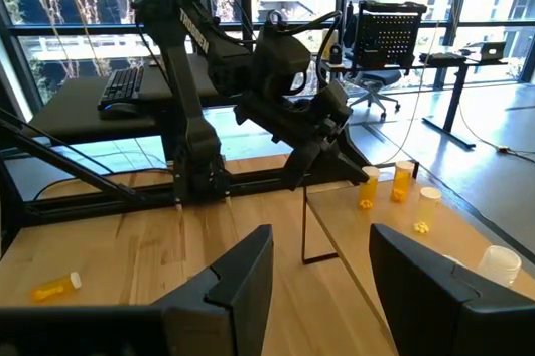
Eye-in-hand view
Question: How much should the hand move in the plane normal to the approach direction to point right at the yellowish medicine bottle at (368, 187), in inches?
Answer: Right 3.6 inches, then down 4.6 inches

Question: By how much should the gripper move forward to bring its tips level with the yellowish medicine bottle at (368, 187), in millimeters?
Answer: About 338 millimeters

